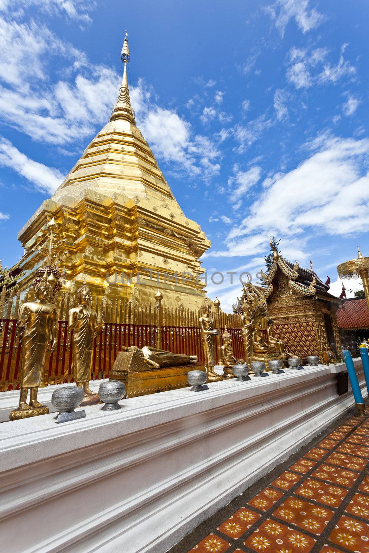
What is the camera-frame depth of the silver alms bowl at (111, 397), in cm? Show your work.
Opposite edges: (112, 380), (112, 410)
Real span parallel to the image plane: about 22.8 cm
Apparent span = 410 - 380 = 30 px
Focal length: about 260 px
Distance from the camera = focal length * real span / apparent span = 260 * 22.8 / 30 = 197.6 cm
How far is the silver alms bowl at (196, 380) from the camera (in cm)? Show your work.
Opposite edges: (197, 369), (197, 391)
Real span parallel to the image plane: about 23.1 cm
Apparent span = 391 - 369 = 22 px
Distance from the camera = focal length * real span / apparent span = 260 * 23.1 / 22 = 273.0 cm
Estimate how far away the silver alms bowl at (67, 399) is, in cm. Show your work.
Opposite edges: (51, 399), (83, 399)
Real span parallel to the image plane: about 20.9 cm
Apparent span = 83 - 51 = 32 px
Distance from the camera = focal length * real span / apparent span = 260 * 20.9 / 32 = 169.8 cm
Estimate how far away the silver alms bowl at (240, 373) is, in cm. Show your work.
Opposite edges: (239, 363), (243, 381)
Real span parallel to the image plane: about 23.6 cm
Apparent span = sqrt((243 - 239)^2 + (381 - 363)^2) = 18 px
Distance from the camera = focal length * real span / apparent span = 260 * 23.6 / 18 = 340.9 cm
